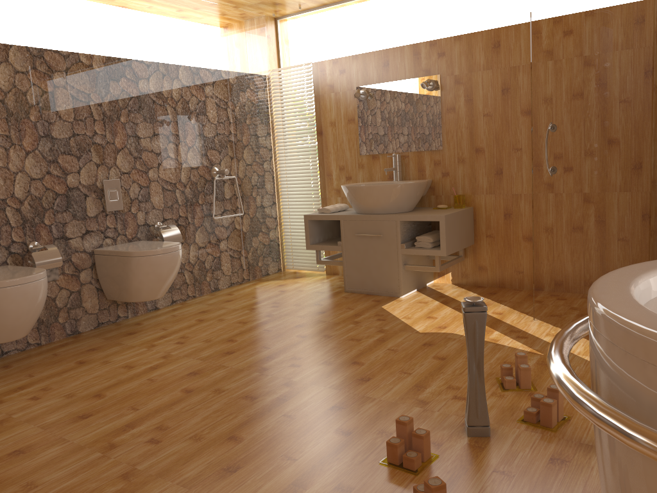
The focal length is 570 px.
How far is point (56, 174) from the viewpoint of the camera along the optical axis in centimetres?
336

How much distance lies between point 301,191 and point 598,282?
12.6 ft

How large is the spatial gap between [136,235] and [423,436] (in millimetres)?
2672

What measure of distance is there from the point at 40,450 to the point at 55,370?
0.91 m

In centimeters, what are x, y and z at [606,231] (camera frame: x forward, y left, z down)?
(317, -155, -8)

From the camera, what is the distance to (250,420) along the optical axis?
2189 mm

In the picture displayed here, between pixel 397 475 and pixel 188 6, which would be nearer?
pixel 397 475

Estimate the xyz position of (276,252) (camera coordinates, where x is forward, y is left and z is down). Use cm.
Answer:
(502, 46, 5)

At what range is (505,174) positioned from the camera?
386 cm

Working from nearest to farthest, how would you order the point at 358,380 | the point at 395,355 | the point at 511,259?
the point at 358,380 → the point at 395,355 → the point at 511,259

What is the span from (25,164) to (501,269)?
3.09m

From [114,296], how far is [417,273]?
6.72ft

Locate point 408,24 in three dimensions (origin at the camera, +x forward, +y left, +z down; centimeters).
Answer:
(424, -60, -166)

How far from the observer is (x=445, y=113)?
4.04 m

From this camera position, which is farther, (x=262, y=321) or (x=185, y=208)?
(x=185, y=208)

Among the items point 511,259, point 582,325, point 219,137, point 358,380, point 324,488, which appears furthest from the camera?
point 219,137

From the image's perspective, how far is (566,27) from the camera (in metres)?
2.94

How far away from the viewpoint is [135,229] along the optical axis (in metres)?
3.82

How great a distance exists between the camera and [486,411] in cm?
194

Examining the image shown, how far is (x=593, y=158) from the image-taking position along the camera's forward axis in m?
3.09

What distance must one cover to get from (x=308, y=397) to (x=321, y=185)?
264 cm

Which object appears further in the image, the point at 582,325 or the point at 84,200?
the point at 84,200

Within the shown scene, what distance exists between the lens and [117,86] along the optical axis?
3.67m
